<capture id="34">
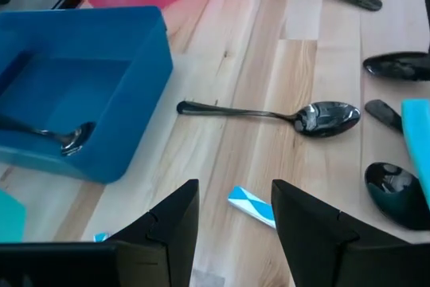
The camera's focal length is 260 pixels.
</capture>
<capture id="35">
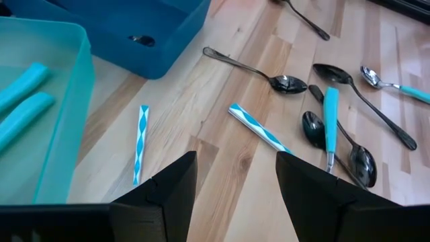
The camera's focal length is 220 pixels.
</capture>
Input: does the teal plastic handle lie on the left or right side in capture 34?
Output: Right.
